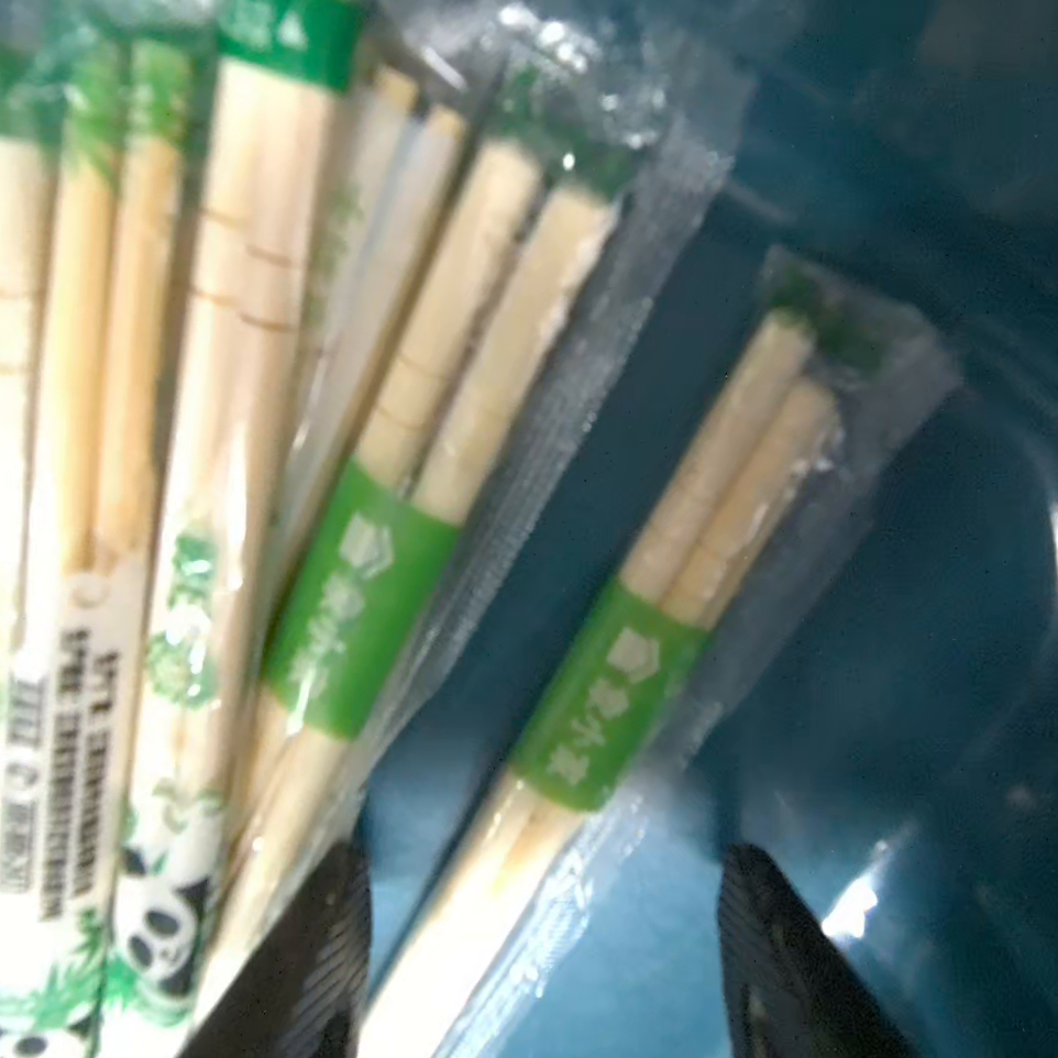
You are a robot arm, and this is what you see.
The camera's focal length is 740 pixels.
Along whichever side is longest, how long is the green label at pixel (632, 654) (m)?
0.025 metres
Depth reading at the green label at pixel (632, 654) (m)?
0.078 metres
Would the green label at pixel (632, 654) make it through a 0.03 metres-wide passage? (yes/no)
yes
